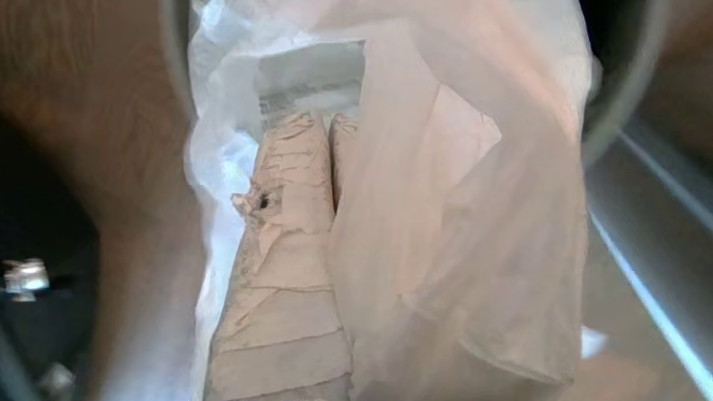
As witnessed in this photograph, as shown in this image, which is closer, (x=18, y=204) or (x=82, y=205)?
(x=18, y=204)

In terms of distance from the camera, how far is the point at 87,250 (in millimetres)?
587

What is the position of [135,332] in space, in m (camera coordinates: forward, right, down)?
(0.726, -0.285, 0.170)

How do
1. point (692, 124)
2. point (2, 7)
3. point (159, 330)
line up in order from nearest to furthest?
point (692, 124) < point (2, 7) < point (159, 330)

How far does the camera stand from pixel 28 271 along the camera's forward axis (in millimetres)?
440

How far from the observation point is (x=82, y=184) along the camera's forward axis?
655 mm

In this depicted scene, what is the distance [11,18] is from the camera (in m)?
0.584

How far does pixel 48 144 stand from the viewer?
0.639 m

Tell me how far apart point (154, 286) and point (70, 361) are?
0.413 feet

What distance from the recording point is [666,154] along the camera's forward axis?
43.9 centimetres

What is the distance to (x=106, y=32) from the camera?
0.576 m

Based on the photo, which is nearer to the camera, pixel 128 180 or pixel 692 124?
pixel 692 124

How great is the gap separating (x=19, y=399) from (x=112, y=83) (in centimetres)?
32.6

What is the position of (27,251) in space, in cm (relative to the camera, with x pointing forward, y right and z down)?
(46.4, -28.0, 4.4)

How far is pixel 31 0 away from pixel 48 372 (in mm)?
396

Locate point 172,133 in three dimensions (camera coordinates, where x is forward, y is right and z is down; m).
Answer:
(0.612, -0.201, -0.073)

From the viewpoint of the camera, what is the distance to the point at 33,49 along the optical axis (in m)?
0.595

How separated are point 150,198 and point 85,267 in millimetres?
107

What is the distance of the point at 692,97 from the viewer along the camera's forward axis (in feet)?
1.508

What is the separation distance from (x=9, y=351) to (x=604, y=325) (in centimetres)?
56.6

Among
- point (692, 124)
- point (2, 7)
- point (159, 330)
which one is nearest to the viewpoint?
point (692, 124)

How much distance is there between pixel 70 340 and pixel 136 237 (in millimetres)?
136

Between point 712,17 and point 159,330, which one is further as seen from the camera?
point 159,330
